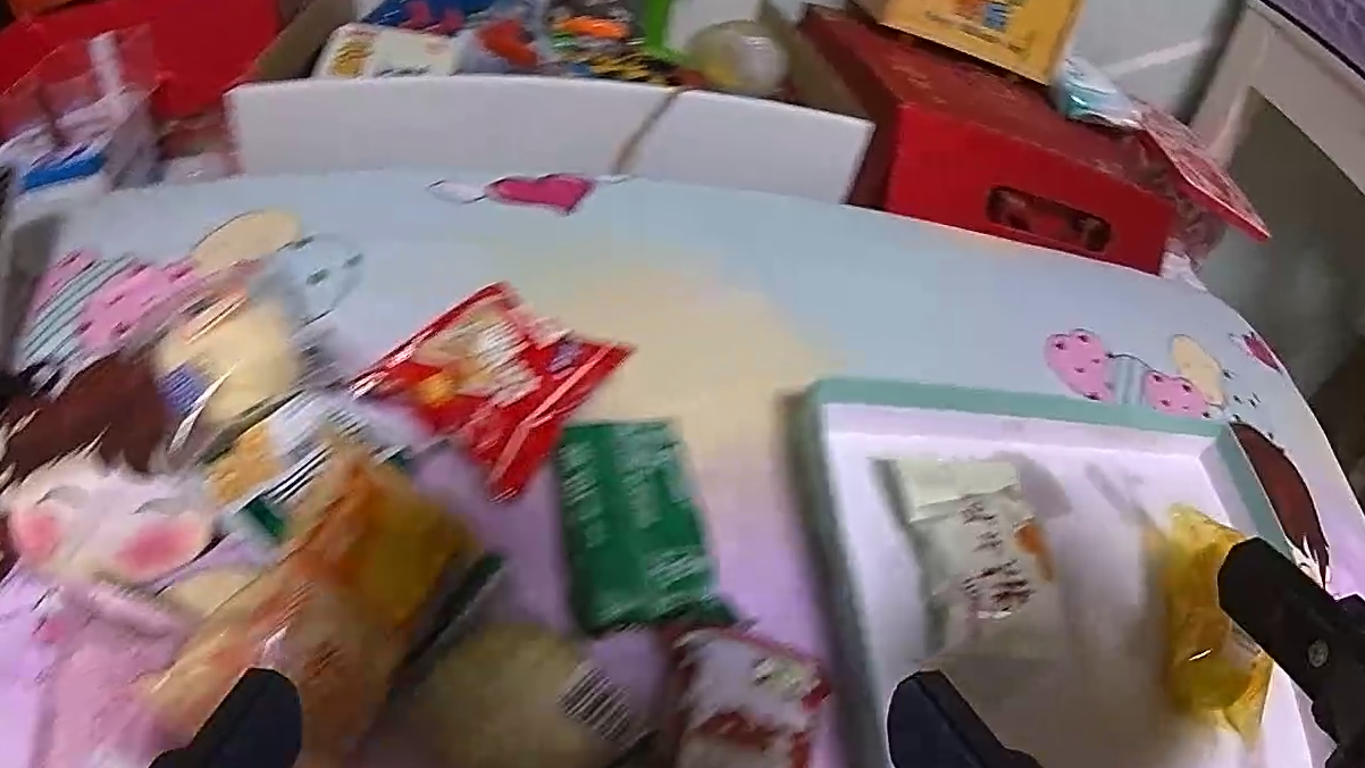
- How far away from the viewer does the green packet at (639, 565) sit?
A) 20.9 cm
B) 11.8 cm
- A
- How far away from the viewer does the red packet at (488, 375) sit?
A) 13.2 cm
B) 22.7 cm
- B
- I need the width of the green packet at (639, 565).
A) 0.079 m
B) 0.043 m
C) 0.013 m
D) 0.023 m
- B
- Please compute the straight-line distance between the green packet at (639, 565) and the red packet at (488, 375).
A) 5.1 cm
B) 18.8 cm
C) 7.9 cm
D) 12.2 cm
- C
